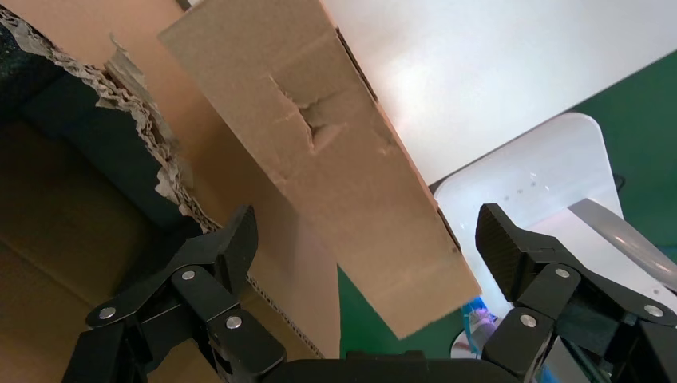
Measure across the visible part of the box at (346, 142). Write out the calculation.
Physical size ≈ 4.8 cm
Edge pixels: (283, 193), (384, 113)
Apparent size = sqrt((384 - 283)^2 + (193 - 113)^2) = 129 px
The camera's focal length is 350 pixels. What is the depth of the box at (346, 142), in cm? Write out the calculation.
Depth = focal length * physical size / apparent size = 350 * 4.8 / 129 = 13.0 cm
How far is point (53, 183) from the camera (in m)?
0.391
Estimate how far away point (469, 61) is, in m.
0.346
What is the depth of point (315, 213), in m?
0.138
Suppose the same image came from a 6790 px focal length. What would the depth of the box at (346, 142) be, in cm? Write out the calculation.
Depth = focal length * physical size / apparent size = 6790 * 4.8 / 129 = 252.7 cm
